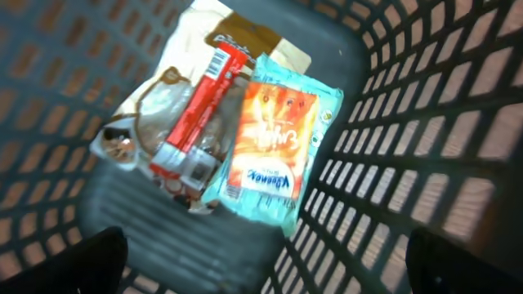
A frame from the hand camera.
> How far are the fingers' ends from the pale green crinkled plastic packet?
4.6 inches.
